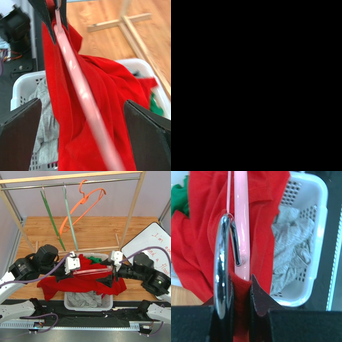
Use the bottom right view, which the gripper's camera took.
Between the spot at (257, 200) and the spot at (321, 241), the one lying at greater depth is the spot at (321, 241).
The depth at the spot at (260, 253) is 261 millimeters.
From the viewpoint of this photo, the t-shirt at pixel (204, 235) is 262 millimeters away.
The depth of the spot at (293, 245) is 296 millimeters.
The vector from the spot at (220, 252) to the t-shirt at pixel (204, 235) has a length of 214 millimeters.
